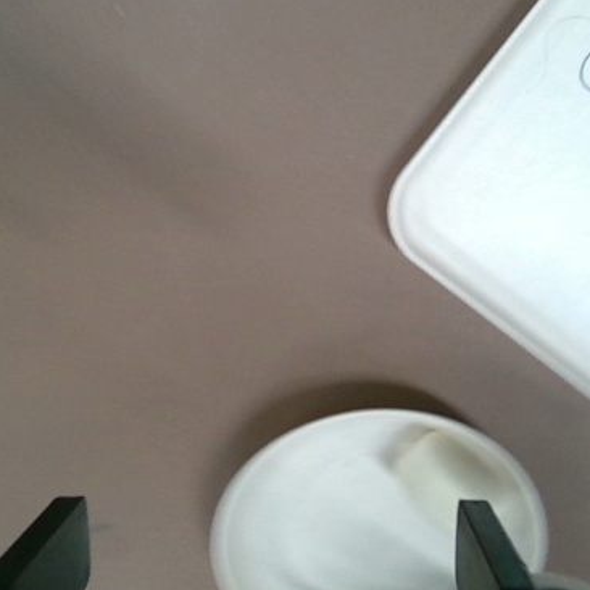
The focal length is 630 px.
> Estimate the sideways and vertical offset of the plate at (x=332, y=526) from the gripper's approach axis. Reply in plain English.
To center the plate at (x=332, y=526) on the tool axis, the gripper moves 2.4 centimeters to the right and 10.2 centimeters down.
